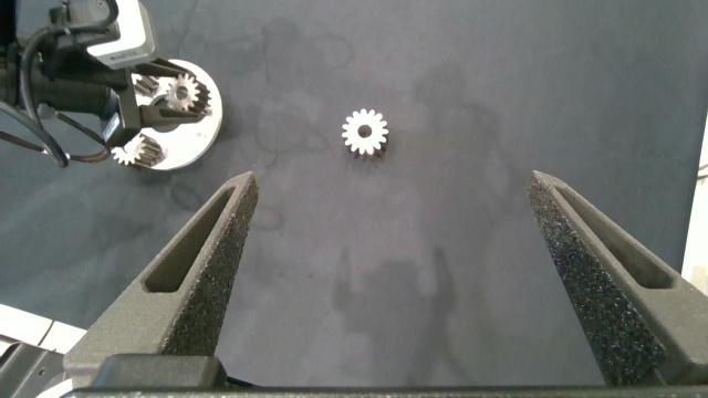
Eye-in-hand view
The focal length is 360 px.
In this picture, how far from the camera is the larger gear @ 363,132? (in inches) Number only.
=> 16
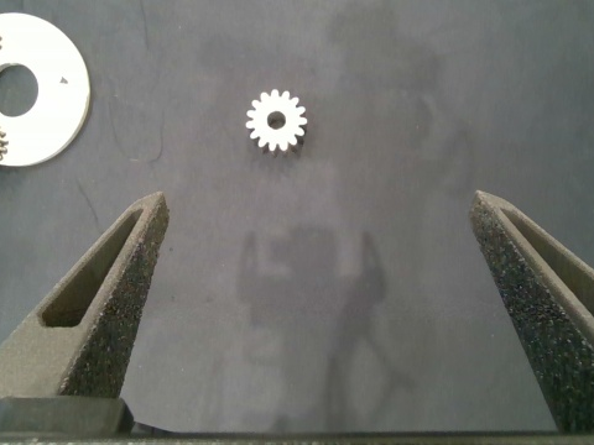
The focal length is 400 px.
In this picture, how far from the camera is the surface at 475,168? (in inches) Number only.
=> 14
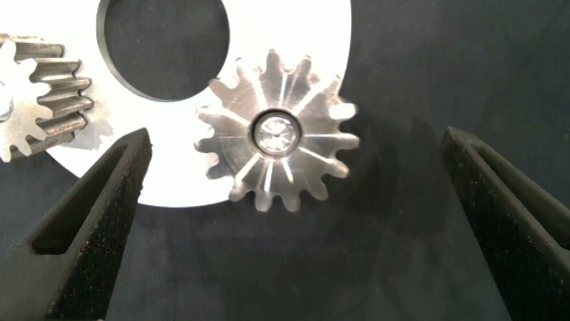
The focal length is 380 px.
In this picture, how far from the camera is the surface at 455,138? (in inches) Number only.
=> 5
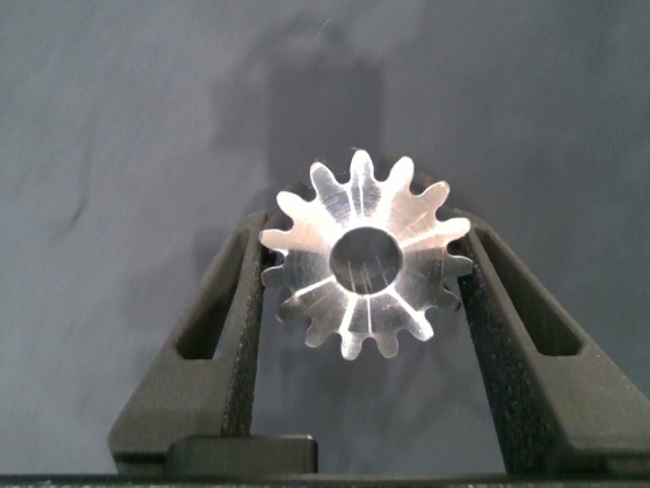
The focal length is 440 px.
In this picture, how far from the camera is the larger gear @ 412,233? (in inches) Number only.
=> 4
